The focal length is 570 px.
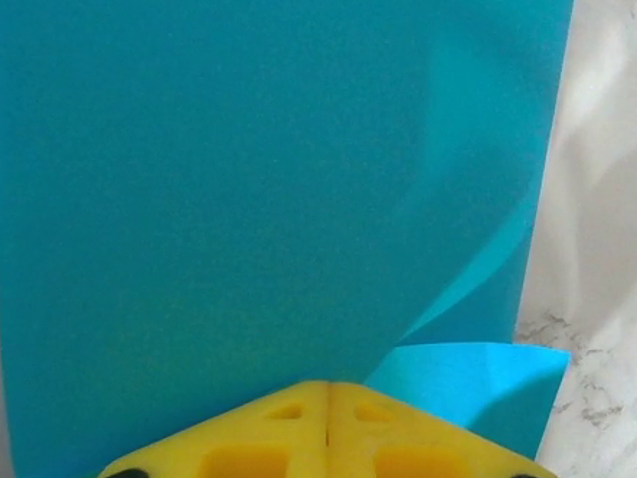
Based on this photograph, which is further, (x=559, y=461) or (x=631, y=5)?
(x=559, y=461)

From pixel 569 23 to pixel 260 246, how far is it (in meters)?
0.082

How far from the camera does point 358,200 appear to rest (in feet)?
0.283

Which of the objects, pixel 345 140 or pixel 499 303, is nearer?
pixel 345 140

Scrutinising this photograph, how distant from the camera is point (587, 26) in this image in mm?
117

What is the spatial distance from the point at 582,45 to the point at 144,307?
103 mm

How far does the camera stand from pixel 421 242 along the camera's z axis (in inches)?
3.83

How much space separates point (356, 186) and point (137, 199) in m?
0.034

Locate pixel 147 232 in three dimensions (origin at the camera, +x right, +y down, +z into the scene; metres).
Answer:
(-0.020, -0.001, 0.067)

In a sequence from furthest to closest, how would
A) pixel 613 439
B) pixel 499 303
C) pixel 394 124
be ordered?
pixel 613 439
pixel 499 303
pixel 394 124

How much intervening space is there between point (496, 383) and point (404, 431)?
58mm

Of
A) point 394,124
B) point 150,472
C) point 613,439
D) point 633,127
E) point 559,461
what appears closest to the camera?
point 150,472

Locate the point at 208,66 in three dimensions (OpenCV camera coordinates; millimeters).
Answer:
(-13, -20, 67)

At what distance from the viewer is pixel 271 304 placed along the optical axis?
81mm

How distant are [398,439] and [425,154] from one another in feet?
0.150

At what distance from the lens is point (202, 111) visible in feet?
0.222

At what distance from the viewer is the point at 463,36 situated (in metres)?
0.092

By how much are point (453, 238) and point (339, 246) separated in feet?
0.088

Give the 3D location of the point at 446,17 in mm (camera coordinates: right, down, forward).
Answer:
(20, -35, 89)

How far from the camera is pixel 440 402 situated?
0.365 feet

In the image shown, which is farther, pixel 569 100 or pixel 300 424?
pixel 569 100

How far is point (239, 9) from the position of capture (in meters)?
0.068

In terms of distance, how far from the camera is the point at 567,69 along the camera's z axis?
0.116 m
